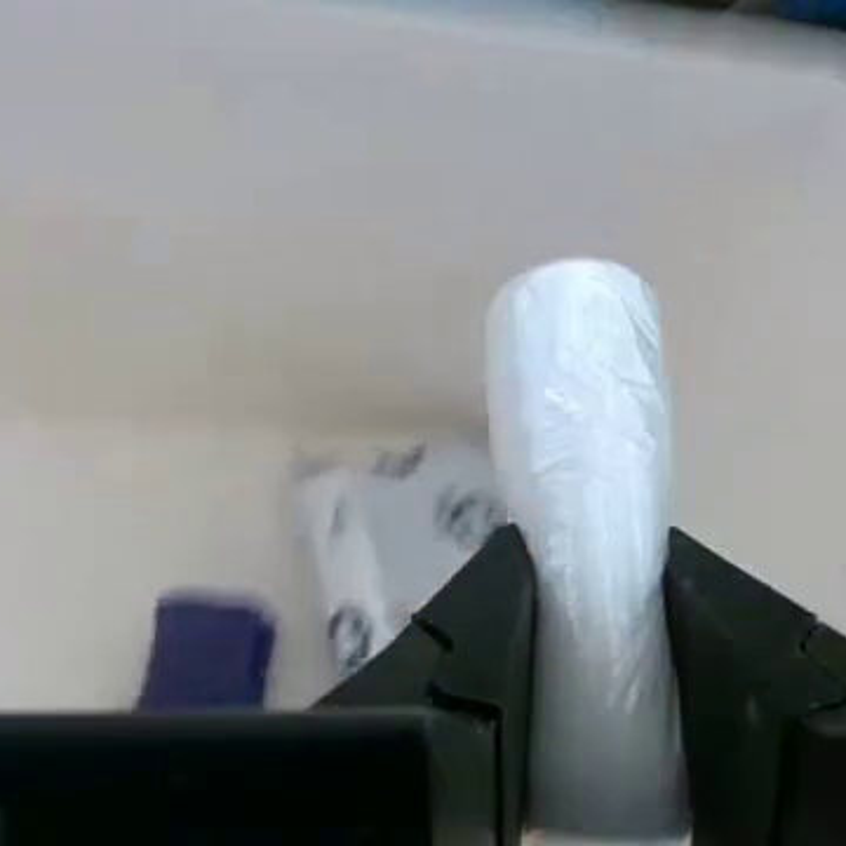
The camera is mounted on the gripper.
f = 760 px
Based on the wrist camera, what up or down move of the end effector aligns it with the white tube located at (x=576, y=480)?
up: 16 millimeters
